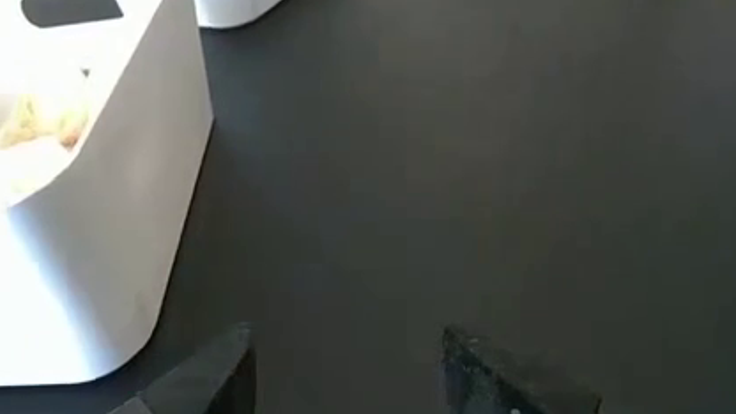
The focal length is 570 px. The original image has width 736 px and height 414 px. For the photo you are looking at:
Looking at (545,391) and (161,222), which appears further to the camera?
(161,222)

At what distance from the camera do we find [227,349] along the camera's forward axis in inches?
3.54

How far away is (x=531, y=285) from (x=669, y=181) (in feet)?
0.27

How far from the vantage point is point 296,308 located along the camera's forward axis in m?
0.20

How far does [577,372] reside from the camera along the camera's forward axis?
17.8 centimetres

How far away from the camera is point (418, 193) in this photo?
246 mm

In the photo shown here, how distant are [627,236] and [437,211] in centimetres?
6.9

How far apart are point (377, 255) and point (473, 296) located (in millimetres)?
39

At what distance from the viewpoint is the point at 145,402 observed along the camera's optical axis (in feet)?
0.23

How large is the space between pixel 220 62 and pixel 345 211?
0.546ft

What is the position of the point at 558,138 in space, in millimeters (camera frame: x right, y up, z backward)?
(83, 29, -268)

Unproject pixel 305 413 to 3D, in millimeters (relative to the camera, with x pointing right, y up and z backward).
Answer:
(-19, -64, -172)

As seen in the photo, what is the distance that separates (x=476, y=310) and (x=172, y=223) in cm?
11.9

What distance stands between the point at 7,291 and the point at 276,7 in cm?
31.1

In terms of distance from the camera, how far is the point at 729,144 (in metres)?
0.26

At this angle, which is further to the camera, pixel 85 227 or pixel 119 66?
pixel 119 66

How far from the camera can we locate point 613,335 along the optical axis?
0.617 feet

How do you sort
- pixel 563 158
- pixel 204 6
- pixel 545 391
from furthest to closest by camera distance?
1. pixel 204 6
2. pixel 563 158
3. pixel 545 391

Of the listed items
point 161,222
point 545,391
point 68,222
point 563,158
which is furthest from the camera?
point 563,158

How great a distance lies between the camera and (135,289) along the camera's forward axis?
0.18 metres

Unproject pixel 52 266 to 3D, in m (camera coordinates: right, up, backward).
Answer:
(-0.084, -0.015, -0.142)

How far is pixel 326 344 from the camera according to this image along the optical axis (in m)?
0.19

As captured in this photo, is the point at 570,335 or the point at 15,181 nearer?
the point at 570,335
